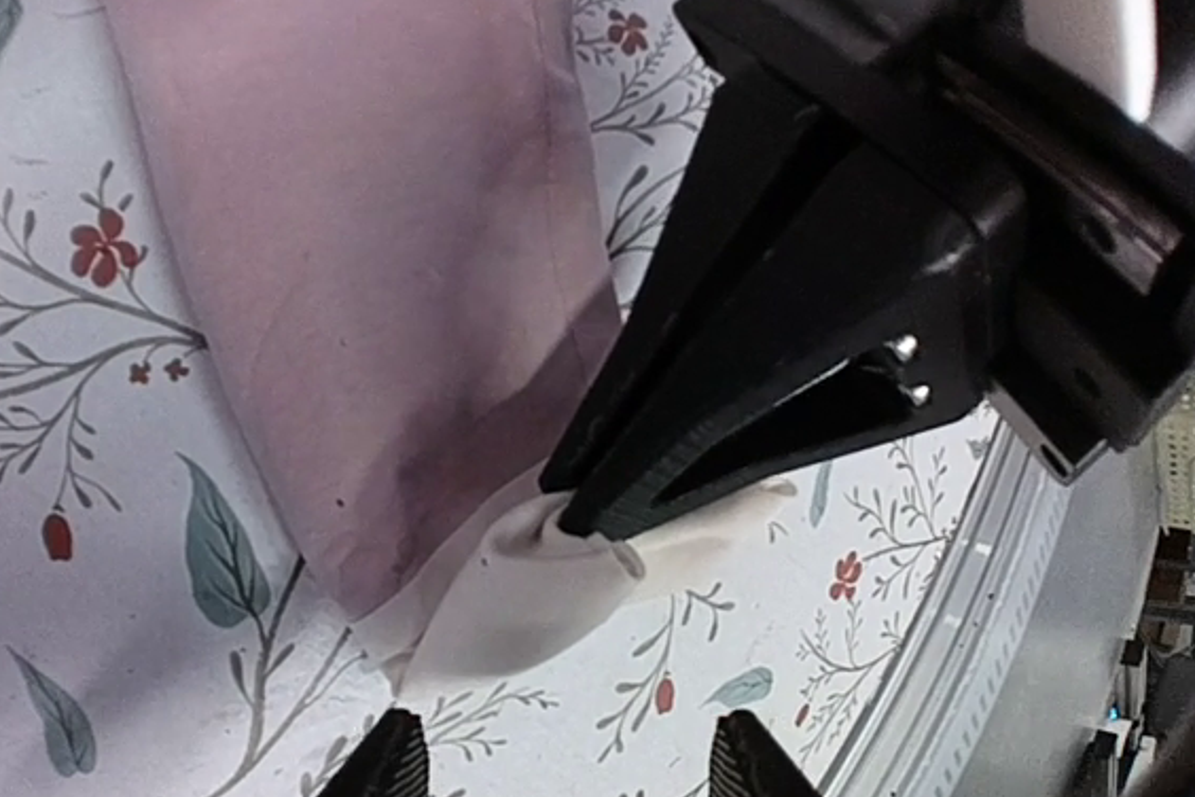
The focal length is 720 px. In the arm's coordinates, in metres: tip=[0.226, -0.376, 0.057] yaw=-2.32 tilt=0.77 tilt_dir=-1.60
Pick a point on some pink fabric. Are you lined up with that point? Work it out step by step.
Pink fabric: pixel (346, 49)
Going straight down, the gripper lands at: (452, 667)
Offset right in the picture: about -0.018 m
Offset up in the picture: about 0.117 m
Picture right, in the arm's axes = (cos(yaw), sin(yaw)) = (cos(-2.32), sin(-2.32)) = (-0.681, -0.732)
Picture up, in the arm's axes = (-sin(yaw), cos(yaw)) = (0.732, -0.681)
Move = offset right * picture right + offset up * picture up = -0.018 * (-0.681, -0.732) + 0.117 * (0.732, -0.681) = (0.098, -0.067) m
New position = tip + move = (0.226, -0.376) + (0.098, -0.067) = (0.324, -0.443) m
Distance to move = sqrt(0.098^2 + (-0.067)^2) = 0.119 m
Lined up (within 0.02 m)? 0.119 >= 0.02, so no
